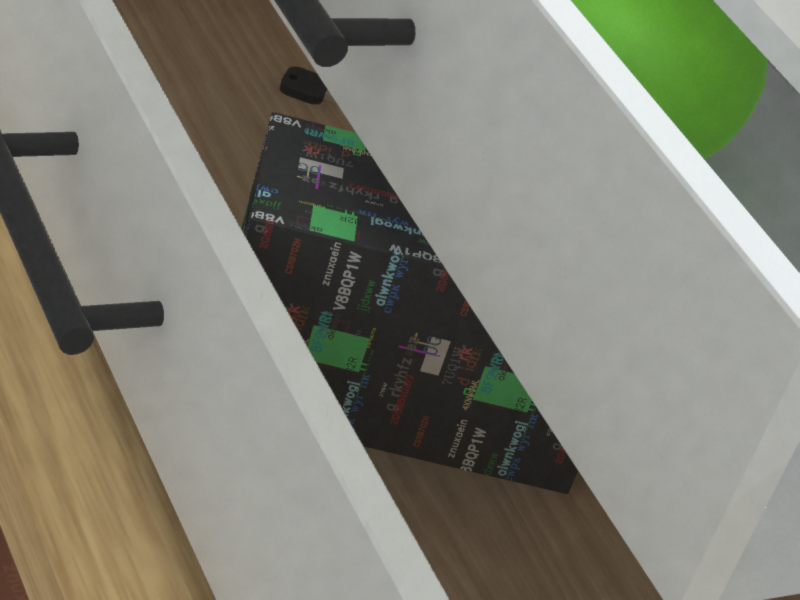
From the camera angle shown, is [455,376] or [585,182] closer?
[585,182]

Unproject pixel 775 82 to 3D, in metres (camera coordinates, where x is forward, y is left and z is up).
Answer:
(0.730, -0.135, 0.078)

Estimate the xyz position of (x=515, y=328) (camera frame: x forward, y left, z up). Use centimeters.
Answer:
(55.5, -3.2, -0.8)

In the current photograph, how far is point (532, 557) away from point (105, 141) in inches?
7.63

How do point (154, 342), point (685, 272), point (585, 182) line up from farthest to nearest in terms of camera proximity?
point (154, 342) → point (585, 182) → point (685, 272)

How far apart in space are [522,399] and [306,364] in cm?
12.1

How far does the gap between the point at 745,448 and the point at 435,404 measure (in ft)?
0.674

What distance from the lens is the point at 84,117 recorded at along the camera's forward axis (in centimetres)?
68.1

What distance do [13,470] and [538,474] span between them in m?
0.172

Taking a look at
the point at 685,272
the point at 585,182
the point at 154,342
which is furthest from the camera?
the point at 154,342

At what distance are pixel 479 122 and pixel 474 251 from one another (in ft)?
0.120

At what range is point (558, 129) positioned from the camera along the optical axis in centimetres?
53.0

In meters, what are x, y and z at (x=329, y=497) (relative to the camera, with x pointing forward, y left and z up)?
(0.532, 0.018, -0.052)

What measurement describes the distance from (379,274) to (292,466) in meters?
0.099

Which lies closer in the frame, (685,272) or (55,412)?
(685,272)

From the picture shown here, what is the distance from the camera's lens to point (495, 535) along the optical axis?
65.8 centimetres

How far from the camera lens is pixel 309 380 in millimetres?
553

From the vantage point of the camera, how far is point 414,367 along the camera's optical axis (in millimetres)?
653

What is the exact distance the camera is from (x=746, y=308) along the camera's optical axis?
0.465 m

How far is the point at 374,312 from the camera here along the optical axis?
0.641 m

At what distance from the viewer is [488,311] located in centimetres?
56.8

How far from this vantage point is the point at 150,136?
629mm
